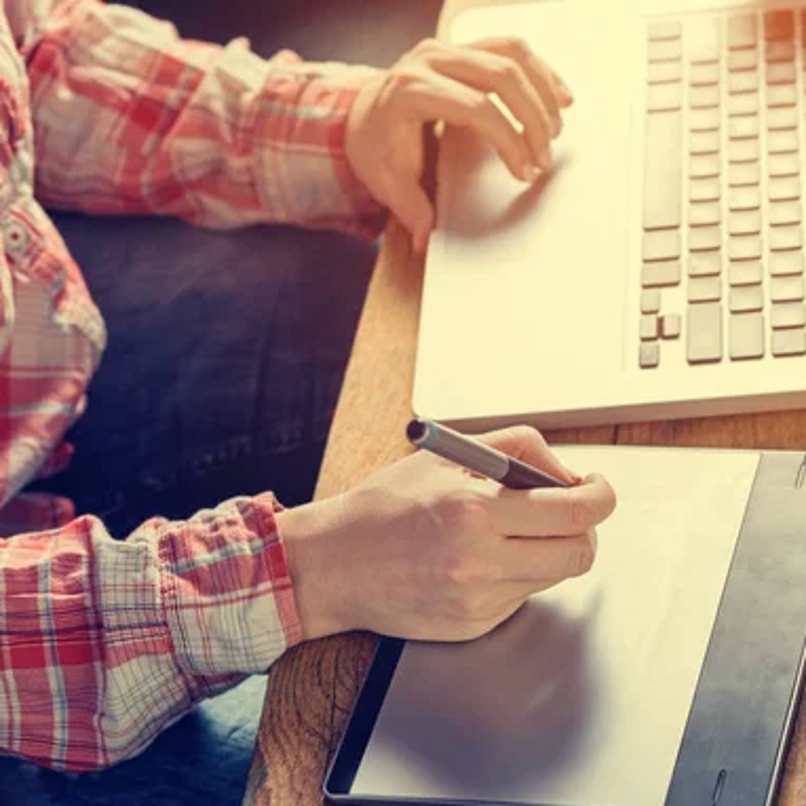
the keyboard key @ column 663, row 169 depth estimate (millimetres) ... 1119
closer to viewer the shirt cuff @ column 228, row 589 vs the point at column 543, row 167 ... shirt cuff @ column 228, row 589
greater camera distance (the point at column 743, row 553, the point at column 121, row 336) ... point at column 121, row 336
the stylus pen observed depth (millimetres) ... 936
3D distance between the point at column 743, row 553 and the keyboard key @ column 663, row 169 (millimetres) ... 241
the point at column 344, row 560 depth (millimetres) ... 980
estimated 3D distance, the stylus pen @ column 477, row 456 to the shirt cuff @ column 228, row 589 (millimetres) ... 134
